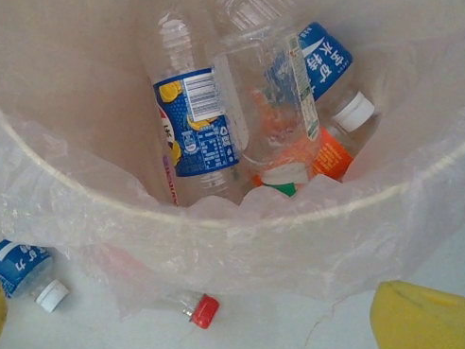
After trading the spots of the blue-capped bottle near (x=175, y=25) and the white cap near (x=55, y=291), which way would the white cap near (x=55, y=291) have moved in the picture, left or right?
Right
Which side should I shove the white cap near (x=55, y=291) from, right or left, so it slides out of the frame across the closer side edge?
Right
